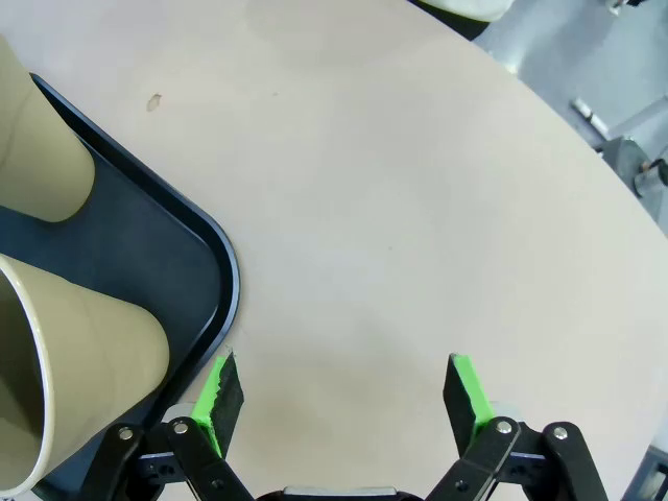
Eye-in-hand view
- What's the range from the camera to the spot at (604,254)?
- 291 mm from the camera.
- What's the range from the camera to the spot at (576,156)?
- 303 mm from the camera.
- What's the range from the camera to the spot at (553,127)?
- 303 mm from the camera.
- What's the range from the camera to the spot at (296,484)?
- 229 mm from the camera.
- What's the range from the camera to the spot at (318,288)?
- 252 mm from the camera.
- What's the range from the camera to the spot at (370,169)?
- 270 mm from the camera.
